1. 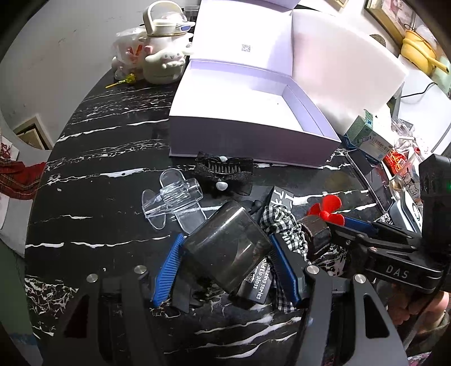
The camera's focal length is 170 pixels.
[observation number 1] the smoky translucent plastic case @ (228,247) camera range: 95 millimetres.
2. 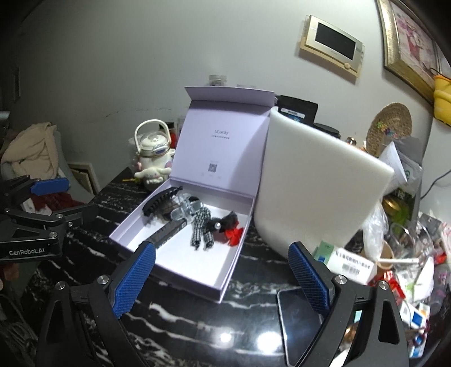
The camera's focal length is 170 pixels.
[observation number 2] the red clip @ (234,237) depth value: 337 millimetres.
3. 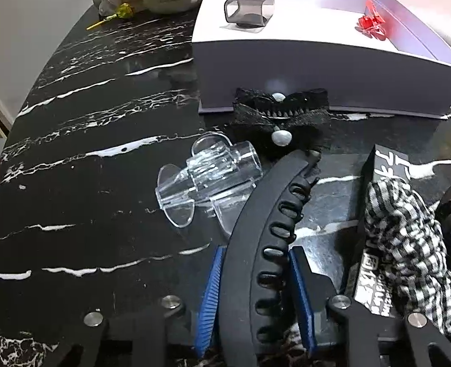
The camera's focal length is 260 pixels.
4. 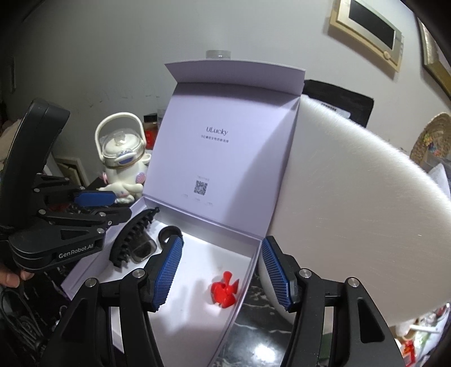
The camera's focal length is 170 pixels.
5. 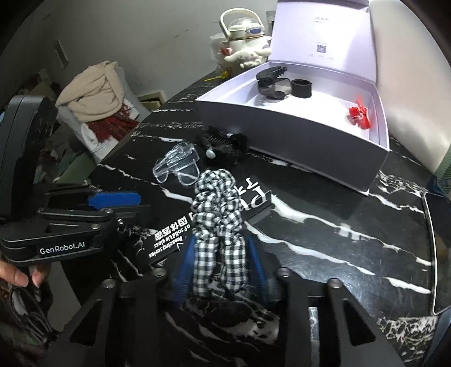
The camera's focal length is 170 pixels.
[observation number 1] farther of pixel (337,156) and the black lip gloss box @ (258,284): Pixel (337,156).
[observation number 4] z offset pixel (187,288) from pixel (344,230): 118 millimetres.
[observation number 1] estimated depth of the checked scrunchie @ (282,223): 125 millimetres.
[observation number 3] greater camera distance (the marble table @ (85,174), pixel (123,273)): The marble table @ (85,174).
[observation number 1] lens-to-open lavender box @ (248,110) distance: 282 millimetres.
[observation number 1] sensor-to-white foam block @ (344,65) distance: 208 millimetres.
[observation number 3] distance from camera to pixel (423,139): 160 millimetres.
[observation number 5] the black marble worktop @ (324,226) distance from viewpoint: 128 millimetres.
